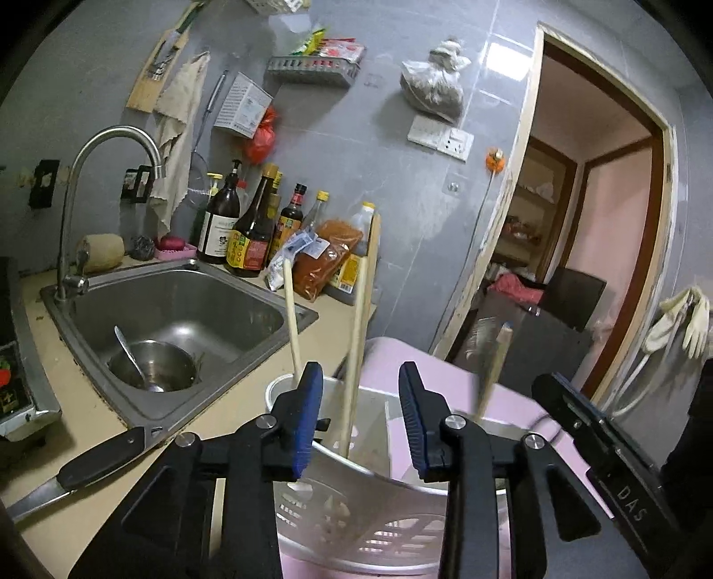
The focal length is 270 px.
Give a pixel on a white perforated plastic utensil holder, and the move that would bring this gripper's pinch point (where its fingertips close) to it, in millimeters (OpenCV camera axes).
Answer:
(356, 503), offset (0, 60, -28)

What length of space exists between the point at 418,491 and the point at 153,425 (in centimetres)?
21.0

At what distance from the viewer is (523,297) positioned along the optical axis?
1.512m

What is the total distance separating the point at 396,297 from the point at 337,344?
0.328m

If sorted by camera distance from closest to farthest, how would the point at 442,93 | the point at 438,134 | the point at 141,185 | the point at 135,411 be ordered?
1. the point at 135,411
2. the point at 141,185
3. the point at 442,93
4. the point at 438,134

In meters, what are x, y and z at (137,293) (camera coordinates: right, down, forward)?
(-0.426, -0.014, 0.402)

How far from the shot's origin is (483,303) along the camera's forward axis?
146.7 centimetres

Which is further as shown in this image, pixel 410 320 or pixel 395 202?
pixel 410 320

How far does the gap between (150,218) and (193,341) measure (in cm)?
30.4

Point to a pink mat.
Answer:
(526,401)

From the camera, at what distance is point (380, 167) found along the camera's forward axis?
67.0cm

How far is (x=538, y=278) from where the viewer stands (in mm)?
1681

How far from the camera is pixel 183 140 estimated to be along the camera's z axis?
40.9 centimetres

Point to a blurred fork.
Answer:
(483,345)

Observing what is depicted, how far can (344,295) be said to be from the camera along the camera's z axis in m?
0.661

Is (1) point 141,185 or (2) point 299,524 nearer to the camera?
(2) point 299,524

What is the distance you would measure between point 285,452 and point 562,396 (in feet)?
0.461

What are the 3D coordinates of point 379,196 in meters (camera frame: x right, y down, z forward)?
(0.056, -0.276, 0.690)

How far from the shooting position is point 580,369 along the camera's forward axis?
3.259 ft

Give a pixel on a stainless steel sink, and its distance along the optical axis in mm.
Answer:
(178, 311), 518 mm

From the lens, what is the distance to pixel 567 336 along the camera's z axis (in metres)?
0.996
